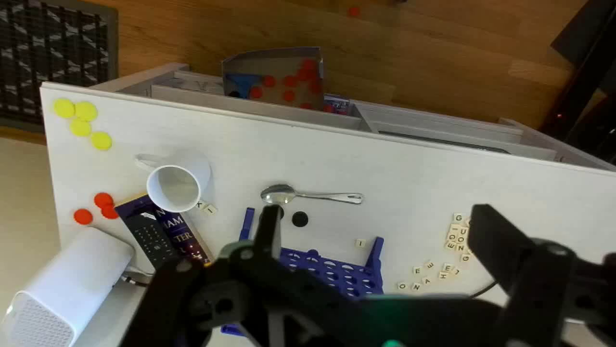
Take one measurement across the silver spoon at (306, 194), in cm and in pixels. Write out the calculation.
Real span ~ 19.1 cm
Endpoints: (260, 194), (362, 194)
Apparent span = 362 - 260 = 102 px
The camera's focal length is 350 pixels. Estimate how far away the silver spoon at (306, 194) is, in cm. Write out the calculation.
Depth = focal length * real span / apparent span = 350 * 19.1 / 102 = 65.5 cm
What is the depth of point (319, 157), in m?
0.64
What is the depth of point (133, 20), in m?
1.10
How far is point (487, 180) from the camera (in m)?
0.66
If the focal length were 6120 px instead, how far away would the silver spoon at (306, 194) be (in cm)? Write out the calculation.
Depth = focal length * real span / apparent span = 6120 * 19.1 / 102 = 1146.0 cm
